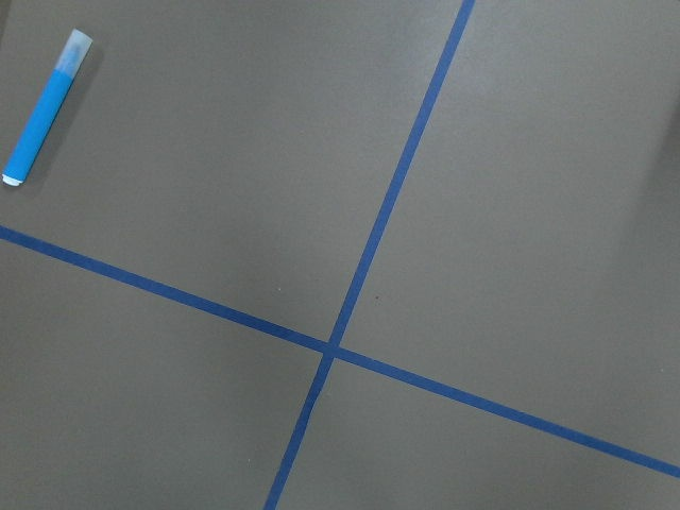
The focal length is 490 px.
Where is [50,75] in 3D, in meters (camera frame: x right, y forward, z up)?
(-0.230, 0.388, 0.141)

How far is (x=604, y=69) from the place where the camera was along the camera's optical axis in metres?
0.437

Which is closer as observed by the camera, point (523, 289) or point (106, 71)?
point (106, 71)

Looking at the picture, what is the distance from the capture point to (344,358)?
429mm

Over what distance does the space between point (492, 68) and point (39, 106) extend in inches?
14.80

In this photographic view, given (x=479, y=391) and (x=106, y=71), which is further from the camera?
(x=479, y=391)

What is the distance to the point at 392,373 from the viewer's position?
43.4 cm

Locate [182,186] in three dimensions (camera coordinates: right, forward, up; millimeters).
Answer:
(-132, 410, 56)

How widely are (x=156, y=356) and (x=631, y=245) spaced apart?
0.434 metres

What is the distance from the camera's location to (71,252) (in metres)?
0.405

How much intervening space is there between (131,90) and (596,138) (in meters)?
0.405

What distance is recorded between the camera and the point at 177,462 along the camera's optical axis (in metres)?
0.421

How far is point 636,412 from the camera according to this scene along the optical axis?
1.498 ft

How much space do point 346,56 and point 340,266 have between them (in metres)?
0.178

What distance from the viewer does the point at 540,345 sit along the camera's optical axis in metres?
0.445

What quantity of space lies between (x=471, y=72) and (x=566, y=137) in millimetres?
104

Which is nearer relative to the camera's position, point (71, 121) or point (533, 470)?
point (71, 121)

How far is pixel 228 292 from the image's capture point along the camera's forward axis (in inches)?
16.44

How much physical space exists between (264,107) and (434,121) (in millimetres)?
146

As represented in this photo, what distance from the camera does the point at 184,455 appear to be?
0.421 metres

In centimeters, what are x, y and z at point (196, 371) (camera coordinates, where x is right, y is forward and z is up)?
(-12.3, 41.9, -10.1)
